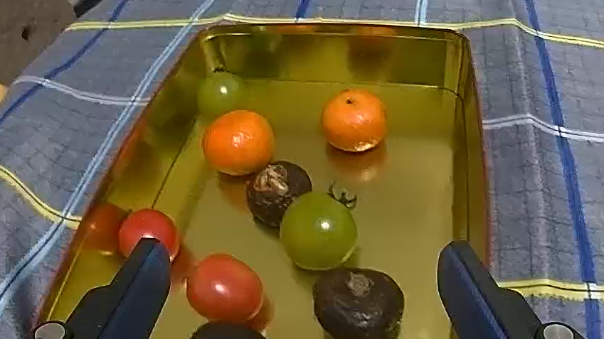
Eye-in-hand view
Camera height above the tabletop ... 0.195 m
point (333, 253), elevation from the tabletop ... 0.020 m
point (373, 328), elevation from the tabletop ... 0.023 m
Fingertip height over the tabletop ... 0.078 m
